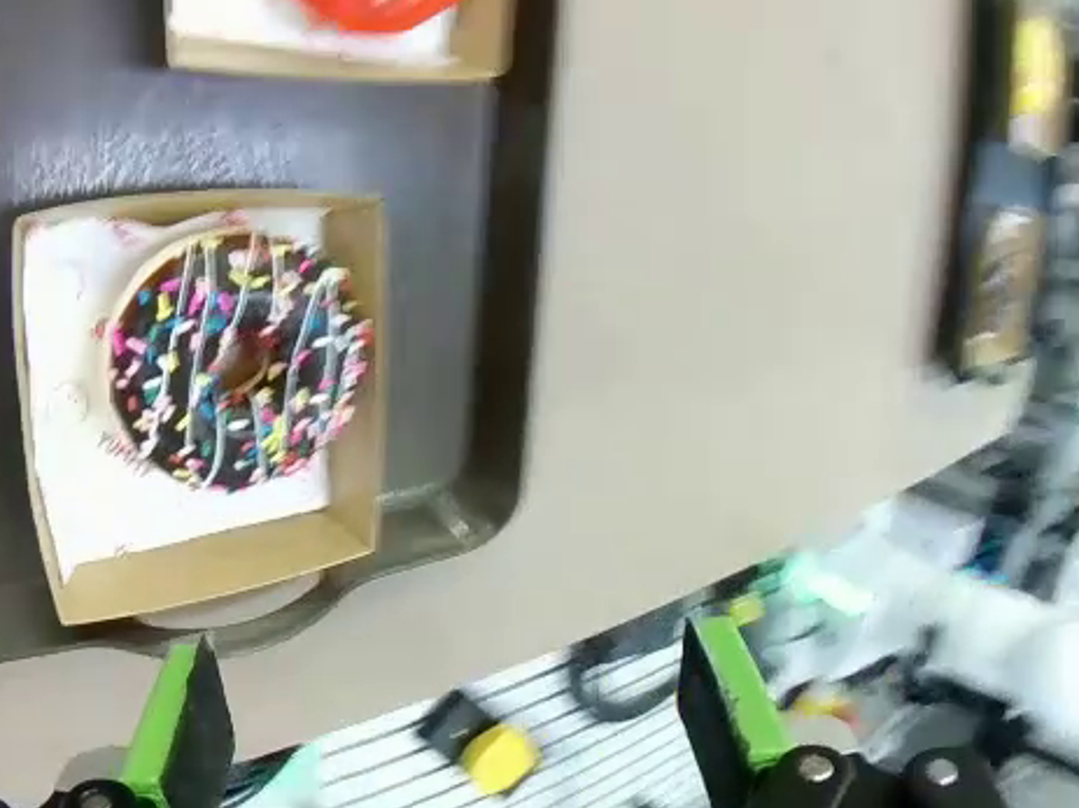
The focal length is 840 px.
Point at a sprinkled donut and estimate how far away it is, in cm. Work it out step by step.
Pixel: (236, 341)
Endpoints: (195, 486), (269, 238)
Size in the image = √((269 - 195)² + (486 - 238)²) = 259 px
Actual size ≈ 9.1 cm
Depth = focal length · actual size / size in the image = 840 · 9.1 / 259 = 29.5 cm
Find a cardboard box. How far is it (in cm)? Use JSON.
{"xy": [250, 557], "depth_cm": 32.2}
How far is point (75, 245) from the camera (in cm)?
25.7
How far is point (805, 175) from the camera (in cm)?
50.4
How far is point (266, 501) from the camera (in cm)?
33.6
